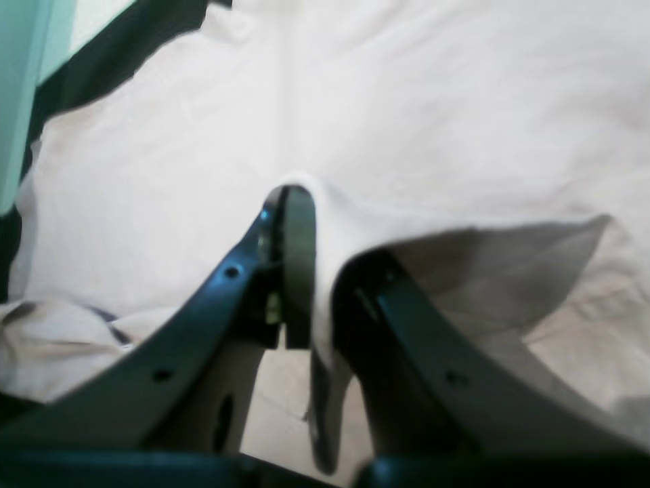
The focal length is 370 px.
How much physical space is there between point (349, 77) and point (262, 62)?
89mm

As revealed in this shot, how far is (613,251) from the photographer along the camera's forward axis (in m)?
0.148

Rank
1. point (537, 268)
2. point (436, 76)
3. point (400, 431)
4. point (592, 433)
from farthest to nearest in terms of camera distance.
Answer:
point (436, 76) → point (537, 268) → point (400, 431) → point (592, 433)

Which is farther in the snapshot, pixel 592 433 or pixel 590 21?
pixel 590 21

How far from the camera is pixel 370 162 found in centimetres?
22.6

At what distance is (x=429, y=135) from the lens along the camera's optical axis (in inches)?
8.20

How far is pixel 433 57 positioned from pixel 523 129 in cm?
7.1

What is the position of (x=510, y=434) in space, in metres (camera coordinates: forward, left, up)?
(0.049, -0.024, -0.024)

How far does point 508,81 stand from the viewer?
191 mm

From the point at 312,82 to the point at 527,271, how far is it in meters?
0.193

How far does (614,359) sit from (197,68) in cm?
36.1

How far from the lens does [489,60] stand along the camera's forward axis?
198 millimetres

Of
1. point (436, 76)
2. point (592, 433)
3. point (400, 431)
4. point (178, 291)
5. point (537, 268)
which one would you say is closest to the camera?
point (592, 433)

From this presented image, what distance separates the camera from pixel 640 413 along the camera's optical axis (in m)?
0.139

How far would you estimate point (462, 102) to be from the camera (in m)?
0.202

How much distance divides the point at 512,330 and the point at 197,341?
0.131m

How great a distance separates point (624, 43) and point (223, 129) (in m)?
0.260

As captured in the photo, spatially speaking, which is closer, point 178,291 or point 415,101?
point 415,101

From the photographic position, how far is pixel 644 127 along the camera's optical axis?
6.15 inches

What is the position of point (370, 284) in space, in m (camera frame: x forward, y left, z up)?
(0.087, -0.011, -0.009)

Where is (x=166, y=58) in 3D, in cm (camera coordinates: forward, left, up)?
(36.1, 15.8, 18.4)

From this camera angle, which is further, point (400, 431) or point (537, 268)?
point (537, 268)

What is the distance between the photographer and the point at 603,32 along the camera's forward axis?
0.563 ft
